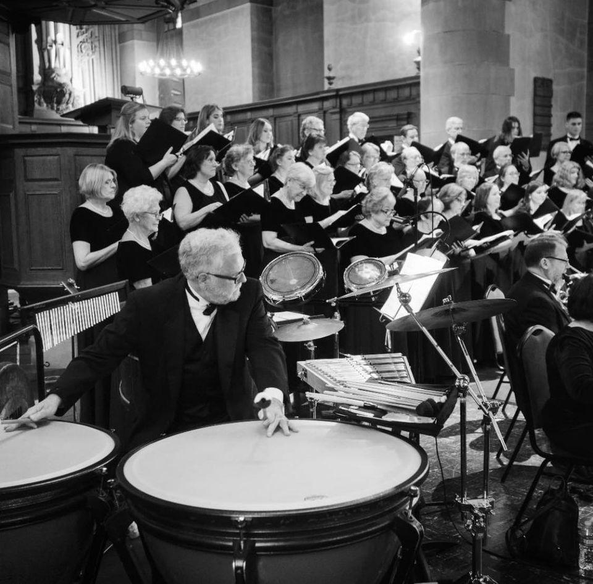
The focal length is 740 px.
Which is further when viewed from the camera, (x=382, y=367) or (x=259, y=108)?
(x=259, y=108)

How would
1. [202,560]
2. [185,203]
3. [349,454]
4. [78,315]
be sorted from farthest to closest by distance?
[185,203]
[78,315]
[349,454]
[202,560]

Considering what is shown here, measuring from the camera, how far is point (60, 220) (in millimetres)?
6801

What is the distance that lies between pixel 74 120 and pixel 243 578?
10.1m

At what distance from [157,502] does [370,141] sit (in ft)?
20.4

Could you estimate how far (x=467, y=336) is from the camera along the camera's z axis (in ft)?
19.6

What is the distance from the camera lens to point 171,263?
3623mm

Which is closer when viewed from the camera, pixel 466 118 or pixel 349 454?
pixel 349 454

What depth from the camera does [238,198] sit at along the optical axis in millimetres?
4457

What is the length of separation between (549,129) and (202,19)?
9314 millimetres

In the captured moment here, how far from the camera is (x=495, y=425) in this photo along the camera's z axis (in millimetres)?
3191

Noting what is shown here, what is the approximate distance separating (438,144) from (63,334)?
824cm

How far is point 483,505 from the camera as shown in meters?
2.53

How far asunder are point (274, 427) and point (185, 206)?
288 centimetres

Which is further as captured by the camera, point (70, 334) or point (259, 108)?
point (259, 108)

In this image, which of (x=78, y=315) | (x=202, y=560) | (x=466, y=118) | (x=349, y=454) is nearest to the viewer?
(x=202, y=560)

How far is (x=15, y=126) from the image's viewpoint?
7.62 metres

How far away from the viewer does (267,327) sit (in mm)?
2850

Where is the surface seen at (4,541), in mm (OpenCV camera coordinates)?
(-721, 617, 1823)

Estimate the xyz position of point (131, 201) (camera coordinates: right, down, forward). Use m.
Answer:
(-0.85, -0.47, 3.80)

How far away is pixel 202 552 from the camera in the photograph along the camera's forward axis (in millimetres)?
1677

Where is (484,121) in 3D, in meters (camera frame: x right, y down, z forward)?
(2.66, -2.42, 10.45)

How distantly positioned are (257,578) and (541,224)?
17.7 ft
